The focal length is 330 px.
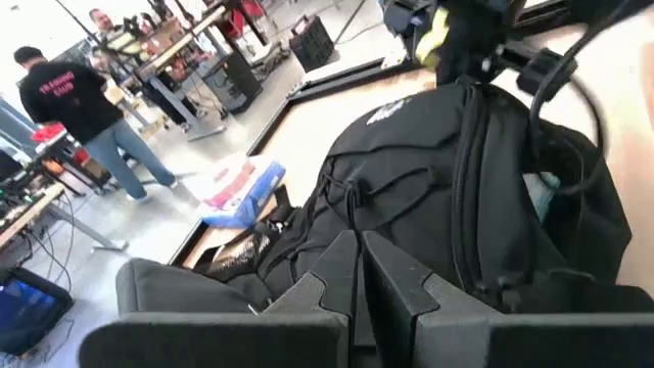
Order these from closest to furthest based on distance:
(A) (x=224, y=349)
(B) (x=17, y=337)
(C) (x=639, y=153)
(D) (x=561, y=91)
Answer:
(A) (x=224, y=349)
(C) (x=639, y=153)
(D) (x=561, y=91)
(B) (x=17, y=337)

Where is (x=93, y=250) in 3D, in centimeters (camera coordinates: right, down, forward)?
(-227.4, 61.8, 315.5)

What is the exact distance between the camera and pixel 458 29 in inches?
10.76

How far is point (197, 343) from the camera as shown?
0.114 ft

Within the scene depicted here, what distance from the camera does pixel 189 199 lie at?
9.385 feet

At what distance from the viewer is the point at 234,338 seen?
35mm

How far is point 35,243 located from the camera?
2.689 m

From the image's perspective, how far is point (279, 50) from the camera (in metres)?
4.300

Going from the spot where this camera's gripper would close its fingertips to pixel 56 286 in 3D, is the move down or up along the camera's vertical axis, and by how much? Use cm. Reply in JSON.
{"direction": "down", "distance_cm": 77.2}

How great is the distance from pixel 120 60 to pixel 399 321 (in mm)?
4313

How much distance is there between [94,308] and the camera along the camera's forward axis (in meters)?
2.395

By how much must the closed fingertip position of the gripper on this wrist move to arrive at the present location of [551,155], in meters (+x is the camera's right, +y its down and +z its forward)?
(0.157, -0.042, 0.137)

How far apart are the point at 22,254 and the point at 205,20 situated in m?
2.874

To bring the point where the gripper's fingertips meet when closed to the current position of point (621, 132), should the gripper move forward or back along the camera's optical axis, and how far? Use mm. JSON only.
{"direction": "forward", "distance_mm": 246}

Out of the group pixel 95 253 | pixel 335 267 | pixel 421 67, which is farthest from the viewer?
pixel 95 253

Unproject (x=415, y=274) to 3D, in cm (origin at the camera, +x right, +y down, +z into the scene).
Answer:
(1.9, 1.9, 7.3)

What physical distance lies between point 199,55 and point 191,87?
1.325 ft

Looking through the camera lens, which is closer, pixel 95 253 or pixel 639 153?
pixel 639 153

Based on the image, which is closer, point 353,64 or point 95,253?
point 353,64

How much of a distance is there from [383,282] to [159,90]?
403.3 cm

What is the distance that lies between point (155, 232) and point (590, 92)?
9.814 feet

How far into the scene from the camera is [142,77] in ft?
11.231

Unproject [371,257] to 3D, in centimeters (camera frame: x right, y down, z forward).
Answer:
(1.1, 1.8, 8.5)

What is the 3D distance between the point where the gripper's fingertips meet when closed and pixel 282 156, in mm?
653

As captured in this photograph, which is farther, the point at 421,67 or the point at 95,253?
the point at 95,253

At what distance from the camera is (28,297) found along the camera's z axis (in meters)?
2.454

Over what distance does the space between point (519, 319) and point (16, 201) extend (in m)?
3.719
